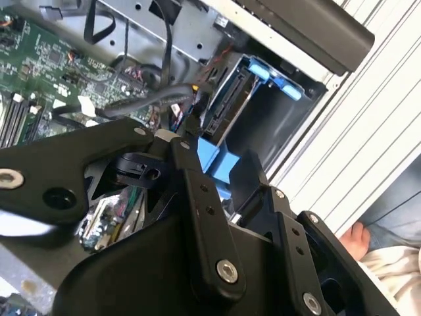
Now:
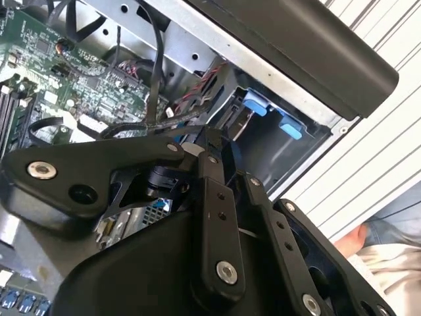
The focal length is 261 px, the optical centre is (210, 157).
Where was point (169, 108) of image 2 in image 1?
[174, 104]
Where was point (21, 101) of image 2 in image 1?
[32, 108]
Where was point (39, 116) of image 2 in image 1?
[47, 125]
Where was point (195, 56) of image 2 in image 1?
[200, 45]
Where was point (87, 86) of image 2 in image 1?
[94, 92]
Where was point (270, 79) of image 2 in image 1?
[271, 42]
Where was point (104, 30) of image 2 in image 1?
[111, 41]
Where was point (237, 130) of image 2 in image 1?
[244, 98]
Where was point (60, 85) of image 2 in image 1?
[68, 93]
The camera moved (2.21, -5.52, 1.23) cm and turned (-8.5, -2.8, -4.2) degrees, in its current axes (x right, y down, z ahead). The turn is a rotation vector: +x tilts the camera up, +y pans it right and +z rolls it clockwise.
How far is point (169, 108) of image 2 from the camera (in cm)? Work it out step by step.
In image 1: (174, 104)
Lens distortion: small
With the camera's turn undone = (174, 104) rotated by (8.5, 2.8, 4.2) degrees = (191, 60)
Disparity in y = 60 − 108 = -48 px
Pixels from centre = 60 − 157 = -97 px
Depth = (focal length × move down − pixels from centre × move ahead) / disparity = (261 × (-5.52) − (-97) × 1.23) / (-48) = (-1440.72 − (-119.31)) / (-48) = -1321.41 / (-48) = 27.5 cm
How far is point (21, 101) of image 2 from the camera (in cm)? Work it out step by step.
In image 1: (32, 108)
Lens distortion: small
With the camera's turn undone = (32, 108) rotated by (8.5, 2.8, 4.2) degrees = (48, 56)
Disparity in y = 56 − 101 = -45 px
Pixels from centre = 56 − 157 = -101 px
Depth = (focal length × move down − pixels from centre × move ahead) / disparity = (261 × (-5.52) − (-101) × 1.23) / (-45) = (-1440.72 − (-124.23)) / (-45) = -1316.49 / (-45) = 29.3 cm
